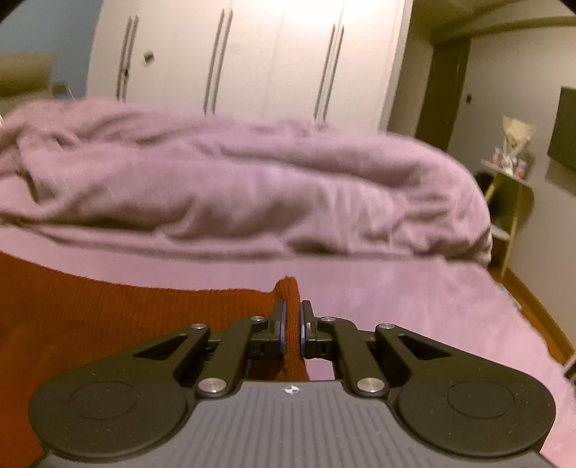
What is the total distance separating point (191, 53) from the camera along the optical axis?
147.3cm

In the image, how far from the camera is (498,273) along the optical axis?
59.50 inches

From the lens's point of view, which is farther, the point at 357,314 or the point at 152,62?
the point at 152,62

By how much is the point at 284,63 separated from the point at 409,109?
2264 mm

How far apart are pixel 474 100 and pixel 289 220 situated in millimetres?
2787

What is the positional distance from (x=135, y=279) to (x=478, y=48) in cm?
327.8

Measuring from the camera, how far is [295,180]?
1.256ft

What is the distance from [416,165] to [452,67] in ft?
10.103

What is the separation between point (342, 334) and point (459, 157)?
2887mm

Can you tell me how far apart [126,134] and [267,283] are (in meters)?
0.551

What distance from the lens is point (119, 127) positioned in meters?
0.551

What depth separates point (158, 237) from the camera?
0.334m

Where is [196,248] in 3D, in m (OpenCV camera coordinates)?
(-0.124, 0.007, 0.341)

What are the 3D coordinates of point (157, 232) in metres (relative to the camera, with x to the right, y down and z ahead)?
(-0.183, -0.014, 0.337)

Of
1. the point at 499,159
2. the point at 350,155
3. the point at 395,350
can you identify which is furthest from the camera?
the point at 499,159

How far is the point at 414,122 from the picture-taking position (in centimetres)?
311.3

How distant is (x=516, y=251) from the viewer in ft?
4.744

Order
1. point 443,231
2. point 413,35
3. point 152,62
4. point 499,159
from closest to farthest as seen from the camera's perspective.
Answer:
point 443,231 < point 499,159 < point 152,62 < point 413,35

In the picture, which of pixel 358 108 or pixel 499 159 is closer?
pixel 499 159

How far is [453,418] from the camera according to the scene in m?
0.039

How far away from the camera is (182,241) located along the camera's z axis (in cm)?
34.3

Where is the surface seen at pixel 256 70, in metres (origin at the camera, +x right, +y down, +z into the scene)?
(-0.241, -1.186, 1.574)
